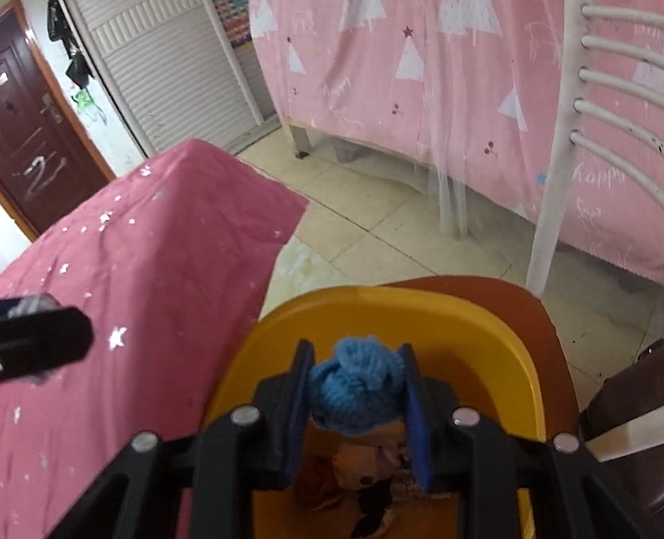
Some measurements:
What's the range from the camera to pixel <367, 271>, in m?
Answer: about 1.13 m
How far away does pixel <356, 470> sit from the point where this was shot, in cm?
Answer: about 30 cm
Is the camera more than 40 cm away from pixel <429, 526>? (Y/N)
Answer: N
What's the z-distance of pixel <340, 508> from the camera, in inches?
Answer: about 12 in
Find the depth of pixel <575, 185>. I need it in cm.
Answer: about 62 cm
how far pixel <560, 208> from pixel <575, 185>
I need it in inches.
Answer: about 17 in
